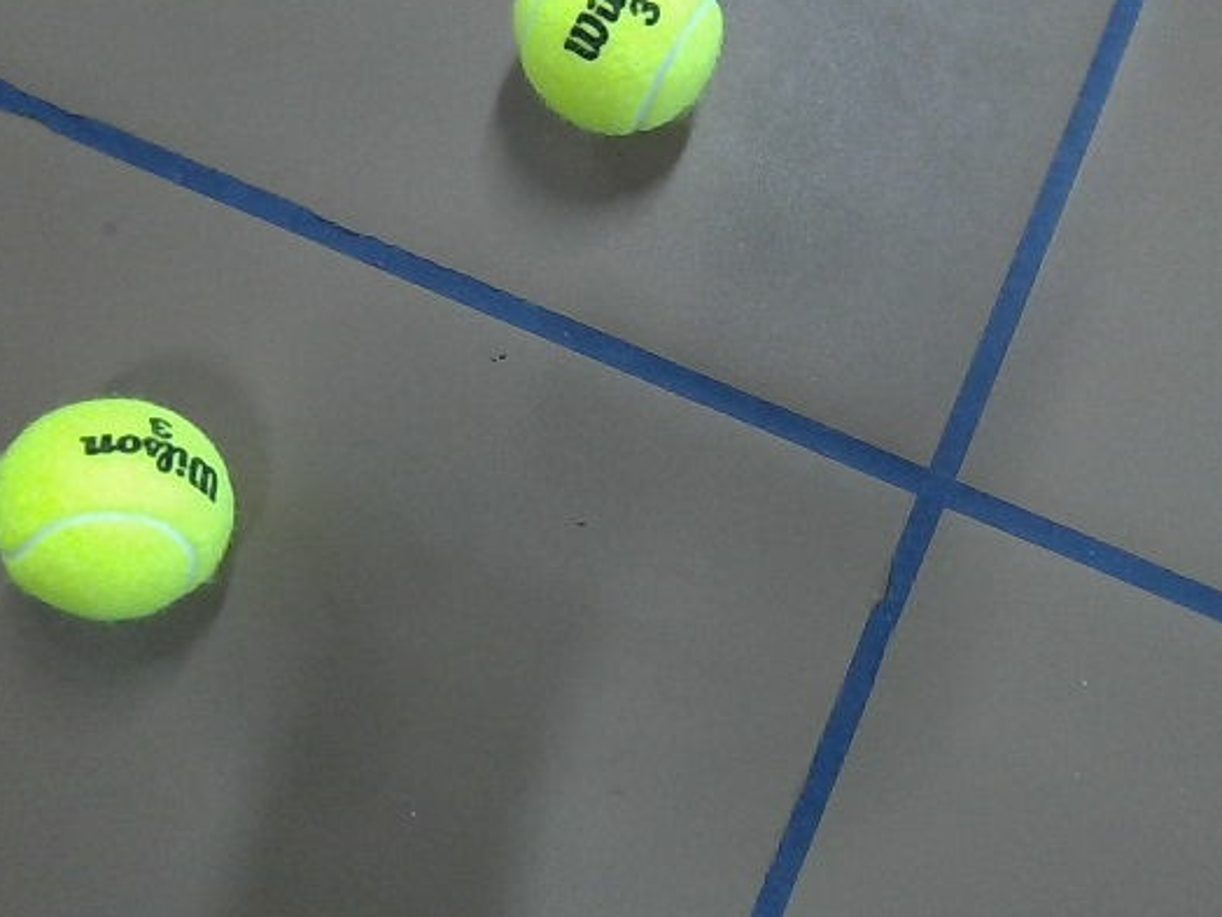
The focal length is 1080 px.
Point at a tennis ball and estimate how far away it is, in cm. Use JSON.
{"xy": [110, 495], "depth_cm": 31.0}
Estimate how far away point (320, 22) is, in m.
0.39
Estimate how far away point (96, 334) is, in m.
0.38
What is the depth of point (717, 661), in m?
0.37
